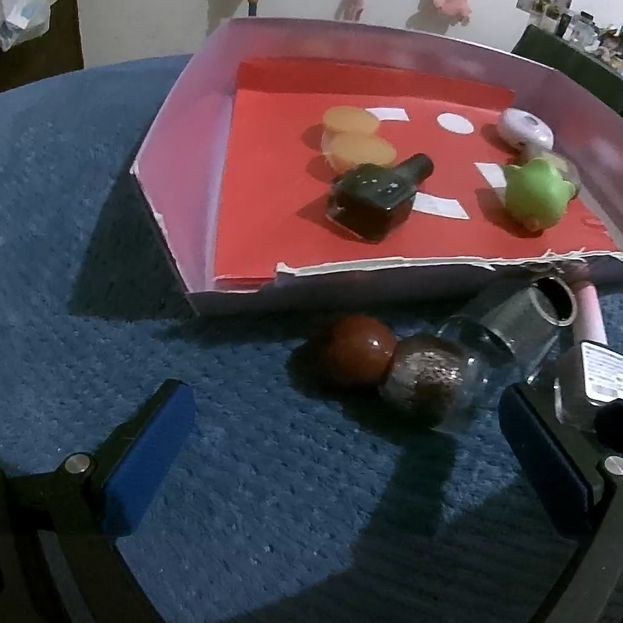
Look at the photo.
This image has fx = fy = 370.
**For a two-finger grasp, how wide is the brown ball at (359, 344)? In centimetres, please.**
2.4

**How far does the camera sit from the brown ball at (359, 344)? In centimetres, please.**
11.9

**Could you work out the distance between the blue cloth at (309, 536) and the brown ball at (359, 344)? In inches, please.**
2.6

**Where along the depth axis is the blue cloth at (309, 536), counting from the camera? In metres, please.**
0.095

